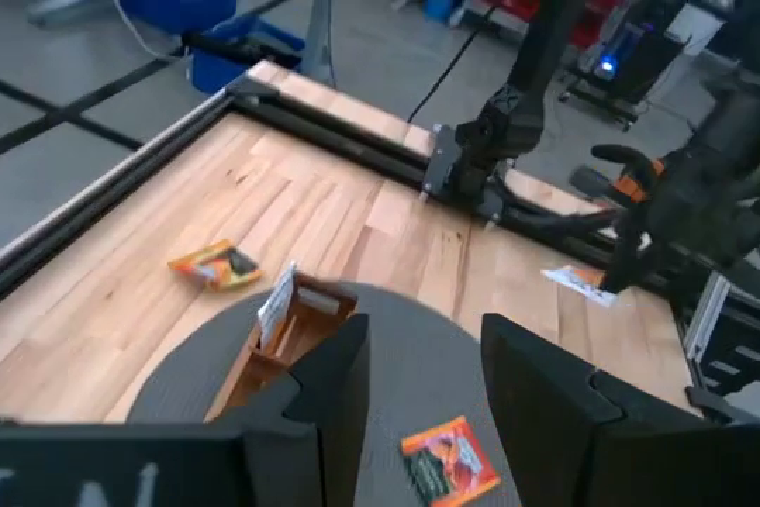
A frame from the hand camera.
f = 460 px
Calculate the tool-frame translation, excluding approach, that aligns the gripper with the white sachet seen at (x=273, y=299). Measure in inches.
left by 4.0 and down by 4.0
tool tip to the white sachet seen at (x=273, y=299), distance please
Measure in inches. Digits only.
10.9
